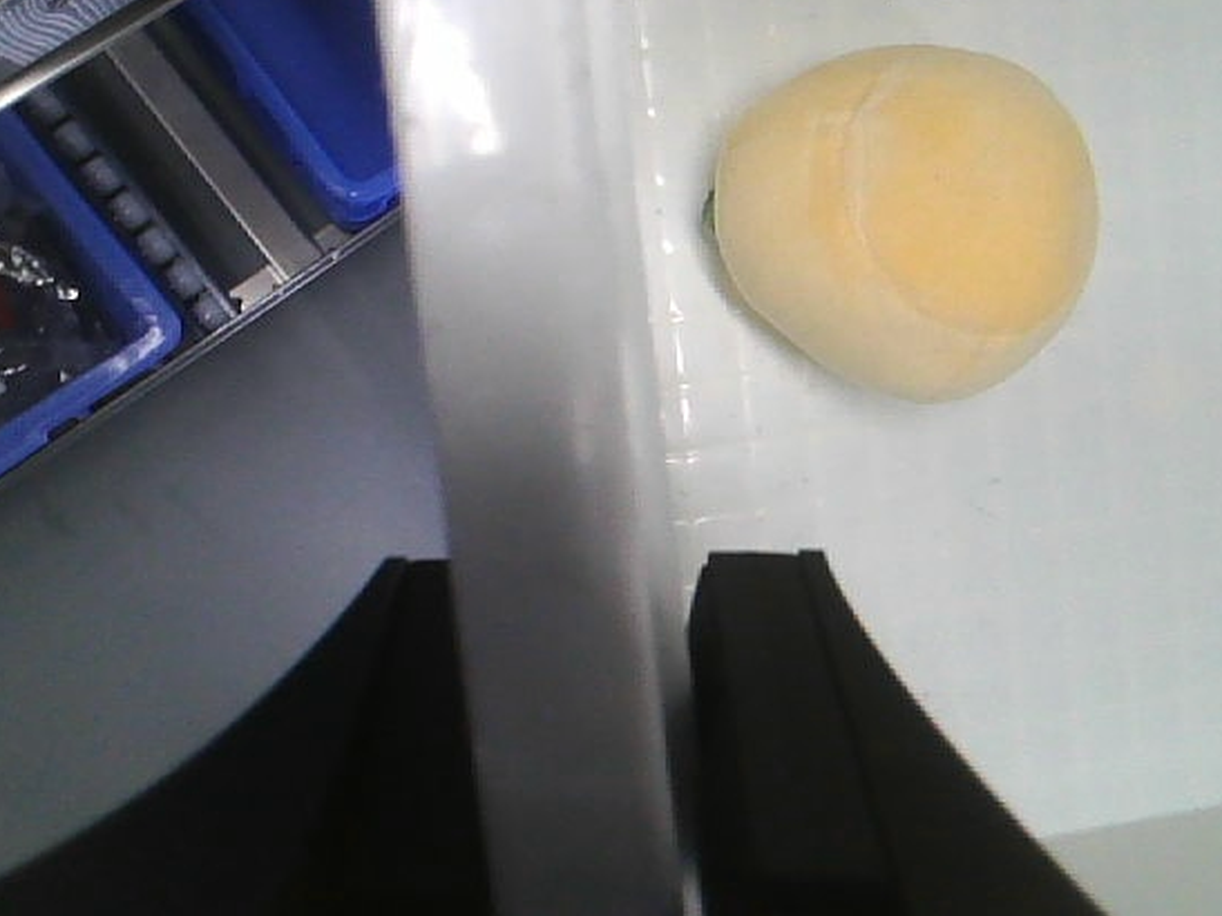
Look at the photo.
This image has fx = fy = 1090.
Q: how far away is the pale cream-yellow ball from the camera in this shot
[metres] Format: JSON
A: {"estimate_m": 0.247}
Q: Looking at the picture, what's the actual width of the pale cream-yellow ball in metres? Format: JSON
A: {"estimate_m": 0.095}
